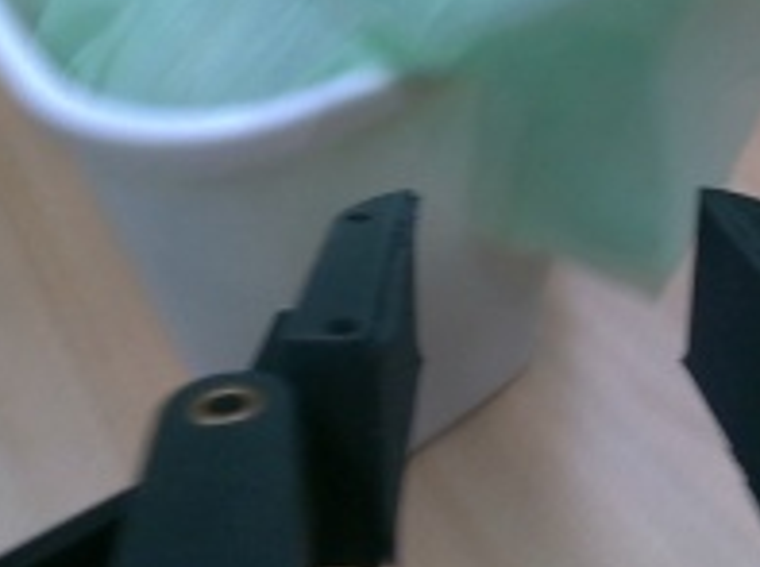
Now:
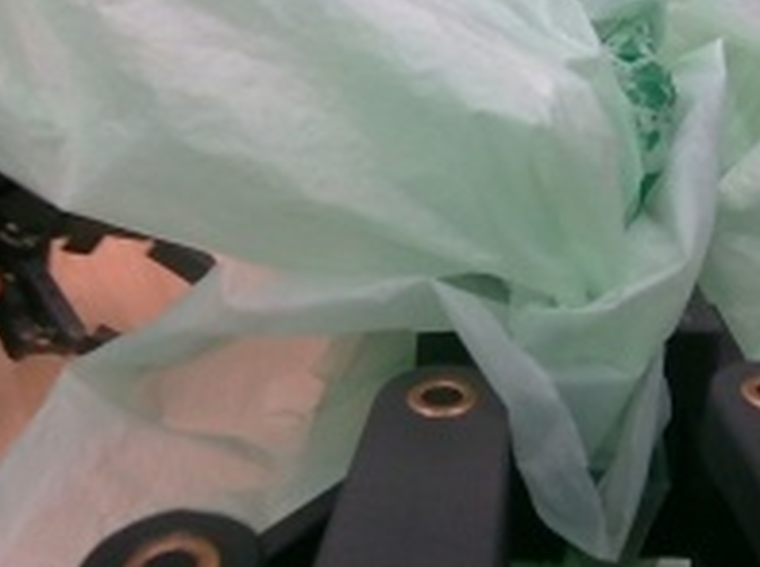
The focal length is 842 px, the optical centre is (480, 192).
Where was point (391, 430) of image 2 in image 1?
on the gripper
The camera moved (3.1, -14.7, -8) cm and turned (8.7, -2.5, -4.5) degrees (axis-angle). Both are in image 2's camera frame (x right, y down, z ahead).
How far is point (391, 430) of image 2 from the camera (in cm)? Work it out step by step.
Match in image 1: it moves with the camera, so can't triangulate
Estimated depth ≈ 6.6 cm
